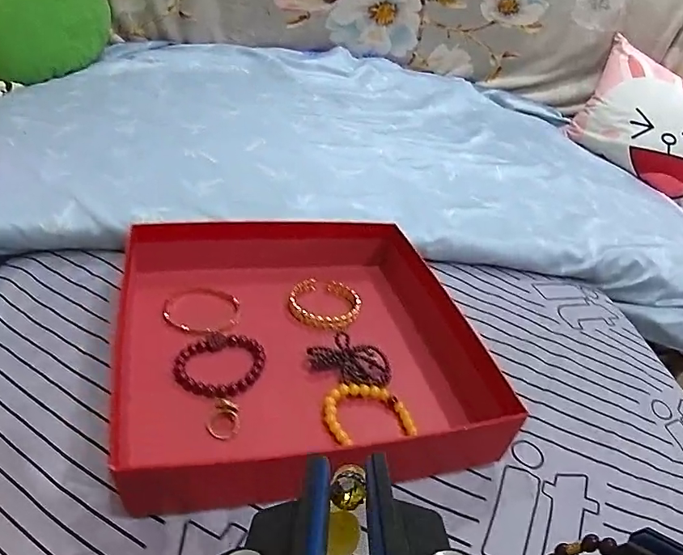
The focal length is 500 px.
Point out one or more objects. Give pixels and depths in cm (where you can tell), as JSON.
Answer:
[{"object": "orange bead bracelet", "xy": [369, 415]}, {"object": "dark red bead bracelet", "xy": [218, 362]}, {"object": "yellow bead bracelet", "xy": [341, 525]}, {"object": "red box", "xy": [265, 474], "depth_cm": 23.6}, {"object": "folded blue quilt", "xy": [347, 151], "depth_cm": 63.8}]

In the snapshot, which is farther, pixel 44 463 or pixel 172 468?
pixel 44 463

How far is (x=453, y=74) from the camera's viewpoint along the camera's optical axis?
3.916 ft

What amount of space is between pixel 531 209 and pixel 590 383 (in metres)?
0.299

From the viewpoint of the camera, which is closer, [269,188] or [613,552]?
[613,552]

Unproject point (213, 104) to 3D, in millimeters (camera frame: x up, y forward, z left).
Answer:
(272, 726, 197)

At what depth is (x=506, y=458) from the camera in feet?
1.026

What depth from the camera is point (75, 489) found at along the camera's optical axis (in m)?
0.237

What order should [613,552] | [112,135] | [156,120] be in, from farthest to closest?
[156,120] > [112,135] > [613,552]

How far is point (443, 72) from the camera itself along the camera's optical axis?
1.190m

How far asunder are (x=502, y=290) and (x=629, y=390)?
164mm

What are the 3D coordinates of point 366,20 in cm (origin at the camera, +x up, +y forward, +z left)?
(61.3, 107.2, -5.6)

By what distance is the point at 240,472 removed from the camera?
230 mm

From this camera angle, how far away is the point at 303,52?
3.531ft

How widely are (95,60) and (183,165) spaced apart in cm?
59.8

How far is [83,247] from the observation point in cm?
41.5

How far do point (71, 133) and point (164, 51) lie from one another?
50.1 centimetres

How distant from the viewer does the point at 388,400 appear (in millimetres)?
334
